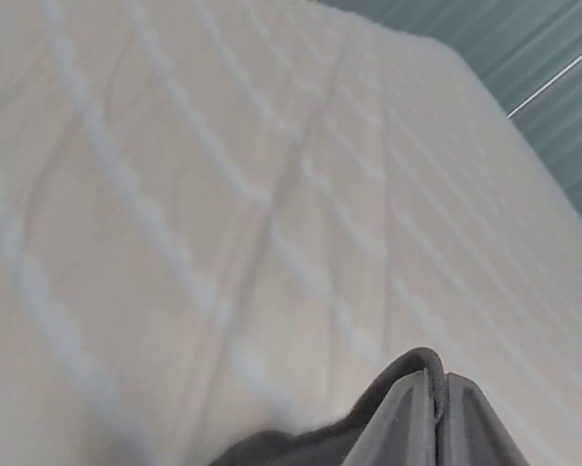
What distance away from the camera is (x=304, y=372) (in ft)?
0.727

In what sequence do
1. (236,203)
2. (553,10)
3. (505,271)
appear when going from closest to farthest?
1. (236,203)
2. (505,271)
3. (553,10)

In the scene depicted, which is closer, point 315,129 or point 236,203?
point 236,203

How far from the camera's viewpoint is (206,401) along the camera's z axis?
0.187 metres

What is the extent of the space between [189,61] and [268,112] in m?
0.085

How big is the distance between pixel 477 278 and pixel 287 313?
0.254m

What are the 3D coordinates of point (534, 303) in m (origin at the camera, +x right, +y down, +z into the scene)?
(0.332, 0.110, 0.420)

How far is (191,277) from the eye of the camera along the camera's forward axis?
0.220 metres

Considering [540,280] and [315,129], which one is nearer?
[315,129]

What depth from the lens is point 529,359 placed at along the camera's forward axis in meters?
0.343

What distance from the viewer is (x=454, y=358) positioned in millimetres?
288

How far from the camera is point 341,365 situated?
235 millimetres

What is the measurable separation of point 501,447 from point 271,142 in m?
0.292

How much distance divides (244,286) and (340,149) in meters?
0.192

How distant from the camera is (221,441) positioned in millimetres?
179

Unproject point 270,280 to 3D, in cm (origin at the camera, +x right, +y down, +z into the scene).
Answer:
(-1.4, 3.1, 24.6)

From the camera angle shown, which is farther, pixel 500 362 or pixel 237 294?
pixel 500 362

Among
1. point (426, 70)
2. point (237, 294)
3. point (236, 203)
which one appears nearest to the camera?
point (237, 294)

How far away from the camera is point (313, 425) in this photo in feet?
0.672

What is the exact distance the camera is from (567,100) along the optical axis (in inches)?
42.79

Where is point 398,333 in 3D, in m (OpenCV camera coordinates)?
(0.081, 0.082, 0.275)

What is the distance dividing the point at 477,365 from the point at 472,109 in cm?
68.8

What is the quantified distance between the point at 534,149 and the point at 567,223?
649 mm
